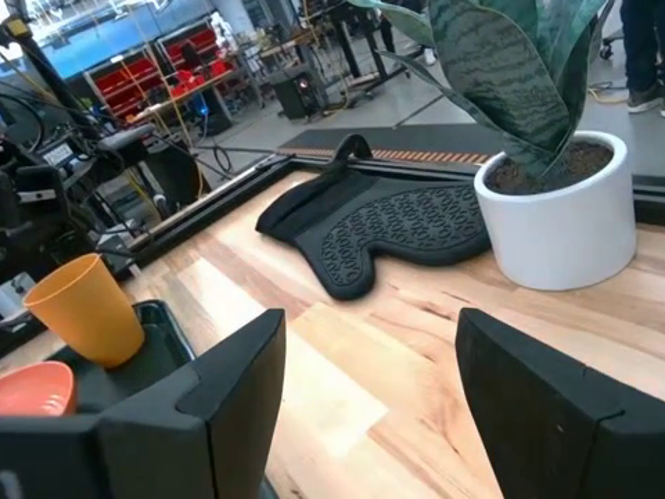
For this image, is the point at (374,93) less than 720 centimetres away from the camera? (Y/N) Y
For this image, is the point at (245,237) less than 39 centimetres away from the camera? (Y/N) N
For this image, is the point at (219,259) less than 41 centimetres away from the camera? (Y/N) N
